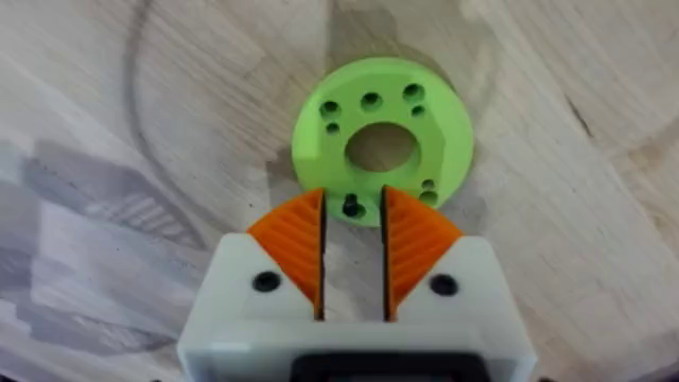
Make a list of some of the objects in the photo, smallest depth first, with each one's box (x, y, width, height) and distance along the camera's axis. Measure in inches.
1. green plastic disc: [292, 57, 181, 169], 6.8 in
2. black screw: [343, 193, 21, 25], 7.9 in

